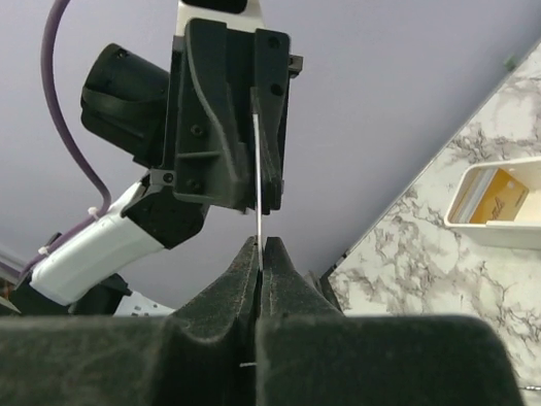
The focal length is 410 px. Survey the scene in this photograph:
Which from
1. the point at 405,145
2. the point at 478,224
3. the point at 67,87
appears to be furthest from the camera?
the point at 405,145

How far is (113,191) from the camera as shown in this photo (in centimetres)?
73.0

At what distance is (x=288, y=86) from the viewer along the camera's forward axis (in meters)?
0.227

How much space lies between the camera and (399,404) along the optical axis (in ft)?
0.095

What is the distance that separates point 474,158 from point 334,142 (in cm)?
24.2

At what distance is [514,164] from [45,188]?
73.3 centimetres

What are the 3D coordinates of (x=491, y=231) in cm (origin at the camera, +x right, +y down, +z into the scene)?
(26.5, 3.4, 47.5)

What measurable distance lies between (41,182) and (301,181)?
18.24 inches

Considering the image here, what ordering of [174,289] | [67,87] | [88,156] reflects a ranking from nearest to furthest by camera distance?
[67,87]
[88,156]
[174,289]

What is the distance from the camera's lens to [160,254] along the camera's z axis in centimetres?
80.6

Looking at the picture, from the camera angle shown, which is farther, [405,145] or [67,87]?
[405,145]

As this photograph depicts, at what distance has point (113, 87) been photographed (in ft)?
0.944

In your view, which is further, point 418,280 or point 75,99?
point 75,99

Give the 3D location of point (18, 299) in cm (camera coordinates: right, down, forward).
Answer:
(-27.0, 10.3, 43.8)

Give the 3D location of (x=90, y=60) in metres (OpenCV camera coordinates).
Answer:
(-0.285, -0.226, 0.638)

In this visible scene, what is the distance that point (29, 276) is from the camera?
0.441 meters

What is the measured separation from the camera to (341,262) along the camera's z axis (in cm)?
79.7

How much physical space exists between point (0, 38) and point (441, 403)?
0.773 metres

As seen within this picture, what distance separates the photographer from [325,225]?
2.674ft

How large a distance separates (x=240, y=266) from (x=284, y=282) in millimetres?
18

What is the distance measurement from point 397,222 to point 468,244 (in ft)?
0.553

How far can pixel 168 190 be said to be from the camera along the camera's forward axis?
1.117 feet

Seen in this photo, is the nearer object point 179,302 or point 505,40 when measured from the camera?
point 505,40
